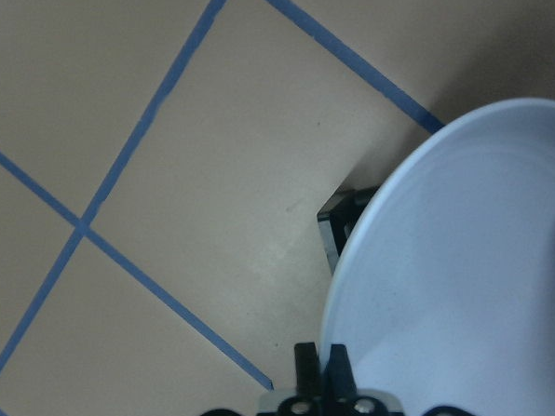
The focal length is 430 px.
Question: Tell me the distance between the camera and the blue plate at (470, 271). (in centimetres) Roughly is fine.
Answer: 20 cm

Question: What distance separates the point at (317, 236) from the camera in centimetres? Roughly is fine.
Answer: 32 cm

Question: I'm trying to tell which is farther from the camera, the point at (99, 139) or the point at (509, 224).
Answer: The point at (99, 139)

